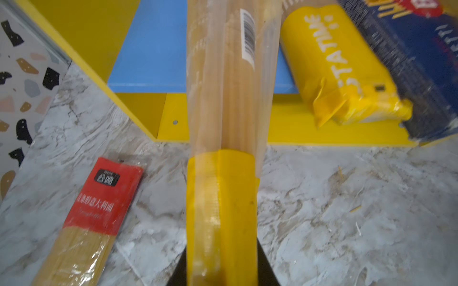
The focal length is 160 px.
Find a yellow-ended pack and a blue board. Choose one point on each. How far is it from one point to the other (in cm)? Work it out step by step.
Yellow-ended pack: pixel (342, 79), depth ≈ 12.9 cm
Blue board: pixel (150, 64), depth ≈ 19.9 cm
Offset across the image ≈ 19.3 cm
Depth offset = 19.9 − 12.9 = 7.0 cm
Total distance = √(offset across the image² + depth offset²) = √(19.3² + 7.0²) = 20.5 cm
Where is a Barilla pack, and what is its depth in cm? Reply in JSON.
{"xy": [409, 30], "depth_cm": 14.7}
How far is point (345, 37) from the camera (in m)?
0.15
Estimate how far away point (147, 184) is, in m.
0.29
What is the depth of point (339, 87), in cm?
12.8
